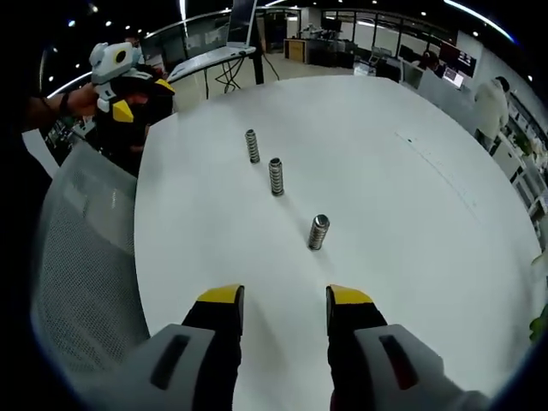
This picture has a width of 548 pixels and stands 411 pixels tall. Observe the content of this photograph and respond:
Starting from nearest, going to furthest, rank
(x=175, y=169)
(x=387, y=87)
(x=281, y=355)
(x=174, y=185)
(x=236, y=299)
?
1. (x=236, y=299)
2. (x=281, y=355)
3. (x=174, y=185)
4. (x=175, y=169)
5. (x=387, y=87)

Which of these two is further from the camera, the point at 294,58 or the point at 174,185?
the point at 294,58

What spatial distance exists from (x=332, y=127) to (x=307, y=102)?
5.54 inches

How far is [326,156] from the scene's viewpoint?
29.2 centimetres

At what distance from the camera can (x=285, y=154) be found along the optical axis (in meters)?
0.30

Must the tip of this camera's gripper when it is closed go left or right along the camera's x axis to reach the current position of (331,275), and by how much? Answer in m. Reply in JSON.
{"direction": "right", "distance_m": 0.052}

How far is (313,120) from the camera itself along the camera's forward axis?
363mm

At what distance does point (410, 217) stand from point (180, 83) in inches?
213.46

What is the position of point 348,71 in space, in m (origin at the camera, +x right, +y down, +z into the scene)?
(1.683, -3.418, 3.307)

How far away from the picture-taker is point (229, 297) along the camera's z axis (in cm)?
9.2

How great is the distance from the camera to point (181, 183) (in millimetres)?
273

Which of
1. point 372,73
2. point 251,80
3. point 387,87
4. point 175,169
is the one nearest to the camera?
point 175,169

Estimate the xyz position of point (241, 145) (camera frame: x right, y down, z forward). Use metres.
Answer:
(-0.073, -0.120, 0.319)

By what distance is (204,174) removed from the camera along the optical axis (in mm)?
280

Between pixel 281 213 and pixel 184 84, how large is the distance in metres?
4.89

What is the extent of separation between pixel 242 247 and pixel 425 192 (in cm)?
31.2

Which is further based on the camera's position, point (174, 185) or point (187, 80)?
point (187, 80)

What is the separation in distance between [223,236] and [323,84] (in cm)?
61.1

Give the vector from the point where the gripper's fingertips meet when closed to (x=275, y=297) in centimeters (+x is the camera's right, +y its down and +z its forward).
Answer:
(-1.0, 3.1, 4.9)

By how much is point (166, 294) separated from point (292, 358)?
16.3 cm

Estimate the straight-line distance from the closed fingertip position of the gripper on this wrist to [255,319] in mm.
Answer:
70

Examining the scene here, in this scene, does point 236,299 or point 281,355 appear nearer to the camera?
point 236,299

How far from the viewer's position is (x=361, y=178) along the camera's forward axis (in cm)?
26.2

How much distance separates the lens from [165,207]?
246 millimetres

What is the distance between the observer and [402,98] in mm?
519

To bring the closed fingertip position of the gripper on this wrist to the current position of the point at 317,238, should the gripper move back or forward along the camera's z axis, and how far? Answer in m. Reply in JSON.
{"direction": "forward", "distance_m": 0.053}

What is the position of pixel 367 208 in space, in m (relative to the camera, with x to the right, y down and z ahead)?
(0.120, -0.001, 0.231)
